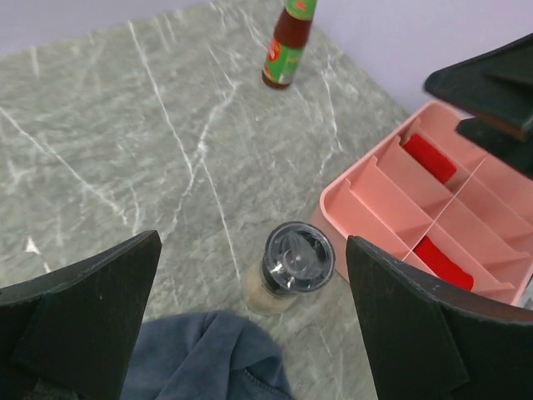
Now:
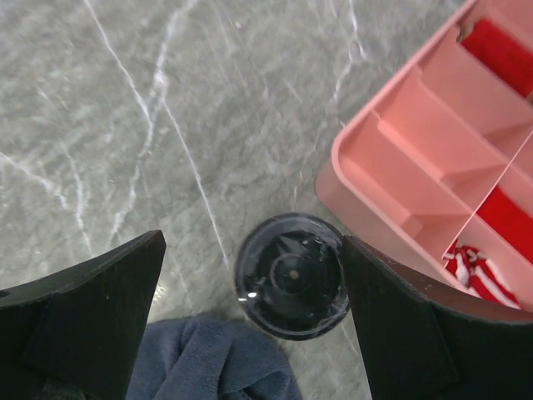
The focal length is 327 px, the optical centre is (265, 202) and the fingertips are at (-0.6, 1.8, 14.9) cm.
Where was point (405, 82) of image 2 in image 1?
[366, 164]
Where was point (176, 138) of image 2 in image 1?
[209, 187]
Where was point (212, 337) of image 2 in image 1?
[229, 323]
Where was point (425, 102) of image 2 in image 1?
[380, 178]
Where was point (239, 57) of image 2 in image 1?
[256, 139]
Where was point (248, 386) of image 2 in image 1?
[251, 365]
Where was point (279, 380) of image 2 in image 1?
[273, 365]
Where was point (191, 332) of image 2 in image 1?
[212, 318]
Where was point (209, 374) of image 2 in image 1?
[225, 348]
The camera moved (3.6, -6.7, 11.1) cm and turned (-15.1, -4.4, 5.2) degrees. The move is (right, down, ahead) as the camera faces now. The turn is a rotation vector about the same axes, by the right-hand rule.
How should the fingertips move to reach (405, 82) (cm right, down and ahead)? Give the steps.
Match in image 1: (366, 164)
Lens distortion: small, but the point shifts too little to triangulate reliably
Estimated depth ≈ 27.2 cm
Right of the camera = (x - centre x) * depth / focal length = (405 - 265) * 27.2 / 327 = 11.6 cm
Down from the camera = (y - centre y) * depth / focal length = (82 - 202) * 27.2 / 327 = -10.0 cm
From the fingertips = (right, down, depth) - fingertips = (11.6, -10.0, 27.2) - (-0.6, 1.8, 14.9) = (12.2, -11.8, 12.3) cm
Is that point where the fingertips would close? no
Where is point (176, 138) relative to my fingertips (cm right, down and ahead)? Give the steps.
Match in image 1: (209, 187)
Lens distortion: small
Without the rotation = (209, 187) rotated by (15.1, 4.4, -5.2) degrees = (227, 103)
Shift in x = 227 - 176 = 51 px
Pixels from centre = 227 - 265 = -38 px
Depth = (focal length * move right - pixels from centre * move ahead) / shift = (327 * 3.6 - (-38) * 11.1) / 51 = (1177.2 - (-421.8)) / 51 = 1599 / 51 = 31.4 cm
Right of the camera = (x - centre x) * depth / focal length = (176 - 265) * 31.4 / 327 = -8.5 cm
Down from the camera = (y - centre y) * depth / focal length = (138 - 202) * 31.4 / 327 = -6.1 cm
From the fingertips = (right, down, depth) - fingertips = (-8.5, -6.1, 31.4) - (-0.6, 1.8, 14.9) = (-7.9, -7.9, 16.5) cm
Is that point where the fingertips would close? no
